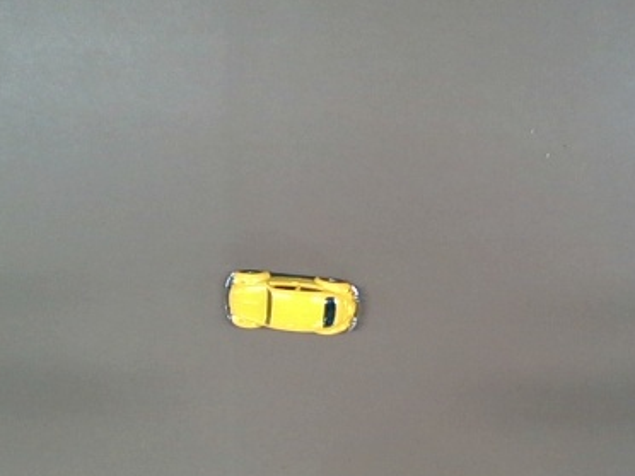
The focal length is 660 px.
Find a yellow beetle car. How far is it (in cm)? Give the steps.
Pixel: (285, 302)
Edges: (226, 297), (359, 308)
Size in pixels = √((359 − 226)² + (308 − 297)²) = 133 px
Actual size ≈ 10.9 cm
Distance = focal length × actual size ÷ size in pixels = 660 × 10.9 ÷ 133 = 54.1 cm
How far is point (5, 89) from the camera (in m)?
0.528
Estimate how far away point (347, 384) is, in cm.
58.2
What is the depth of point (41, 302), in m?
0.568
